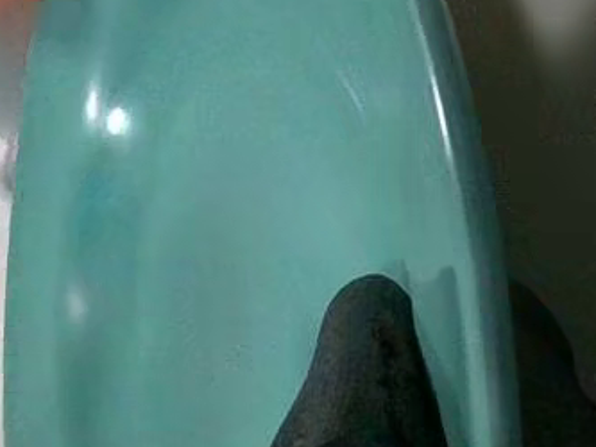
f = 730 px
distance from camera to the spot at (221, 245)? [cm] Close to 15.6 cm.
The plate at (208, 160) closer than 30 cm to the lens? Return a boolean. True
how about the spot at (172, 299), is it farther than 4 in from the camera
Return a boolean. True
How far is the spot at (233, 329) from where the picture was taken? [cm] Depth: 15.1 cm.
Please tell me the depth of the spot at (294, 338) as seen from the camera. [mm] Looks like 129 mm.
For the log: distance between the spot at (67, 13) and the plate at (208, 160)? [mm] My estimate is 65 mm.
